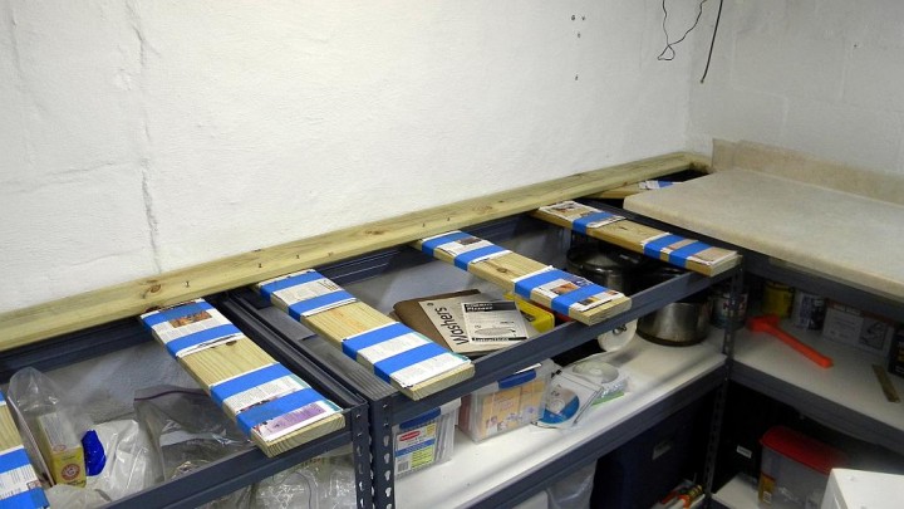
The plastic bag located at (186, 429) is at a depth of 2.41m.
In the real scene, the red handled tool located at (786, 338) and the metal pot located at (676, 316) are separated by 0.32m, point to point.
The packaged wood bundle located at (368, 334) is at a depth of 2.30m.
